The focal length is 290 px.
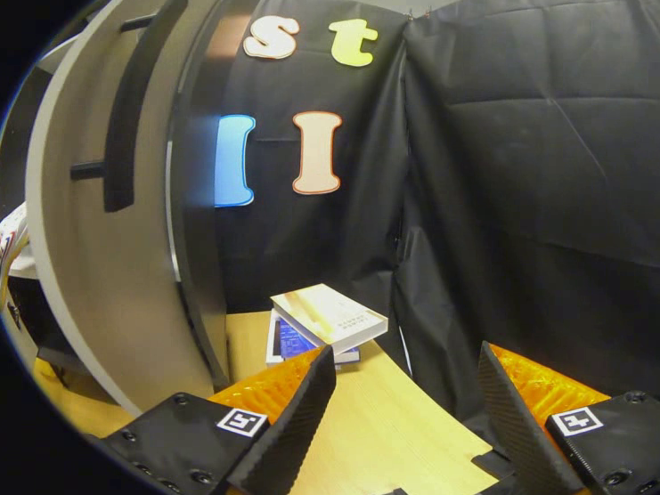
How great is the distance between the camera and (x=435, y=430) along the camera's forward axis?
14.0cm

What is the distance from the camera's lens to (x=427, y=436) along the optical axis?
13.7 centimetres

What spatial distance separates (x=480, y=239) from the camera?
0.217 metres

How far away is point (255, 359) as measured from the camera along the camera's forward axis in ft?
0.719

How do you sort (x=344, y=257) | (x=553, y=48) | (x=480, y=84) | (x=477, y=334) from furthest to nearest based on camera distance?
(x=344, y=257)
(x=477, y=334)
(x=480, y=84)
(x=553, y=48)

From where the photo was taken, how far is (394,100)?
28.0cm

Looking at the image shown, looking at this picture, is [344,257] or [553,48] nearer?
[553,48]

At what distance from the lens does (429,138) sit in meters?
0.248

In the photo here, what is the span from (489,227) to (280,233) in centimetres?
19.4

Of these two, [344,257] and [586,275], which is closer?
[586,275]

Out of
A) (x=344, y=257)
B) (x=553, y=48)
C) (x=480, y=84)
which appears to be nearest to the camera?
(x=553, y=48)

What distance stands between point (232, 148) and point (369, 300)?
0.231 meters

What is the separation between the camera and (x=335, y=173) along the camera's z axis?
283mm

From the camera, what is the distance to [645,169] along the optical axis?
0.081 m

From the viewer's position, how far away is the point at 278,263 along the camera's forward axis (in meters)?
0.287

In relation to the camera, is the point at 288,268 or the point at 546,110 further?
the point at 288,268

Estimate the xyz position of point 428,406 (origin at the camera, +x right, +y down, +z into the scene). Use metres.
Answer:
(0.059, 0.126, 0.160)

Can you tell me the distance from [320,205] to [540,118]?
0.219 metres

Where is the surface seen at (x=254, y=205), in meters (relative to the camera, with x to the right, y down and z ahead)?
(-0.073, -0.043, 0.261)

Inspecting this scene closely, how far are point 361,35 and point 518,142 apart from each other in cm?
24.2

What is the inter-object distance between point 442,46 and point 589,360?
36.8cm

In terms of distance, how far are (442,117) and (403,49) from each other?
0.149 m

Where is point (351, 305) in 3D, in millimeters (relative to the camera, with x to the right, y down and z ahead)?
(16, 54, 228)
